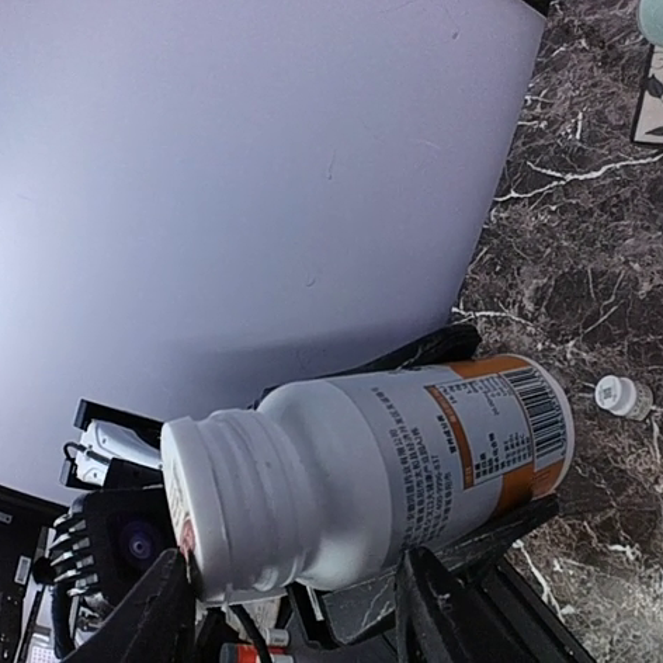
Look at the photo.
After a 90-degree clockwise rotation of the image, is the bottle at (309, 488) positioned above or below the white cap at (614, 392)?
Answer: above
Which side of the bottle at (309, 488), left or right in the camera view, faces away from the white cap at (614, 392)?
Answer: left
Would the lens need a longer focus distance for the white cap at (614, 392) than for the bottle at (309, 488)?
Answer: yes
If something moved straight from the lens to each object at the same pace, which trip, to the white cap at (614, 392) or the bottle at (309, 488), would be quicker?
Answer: the bottle
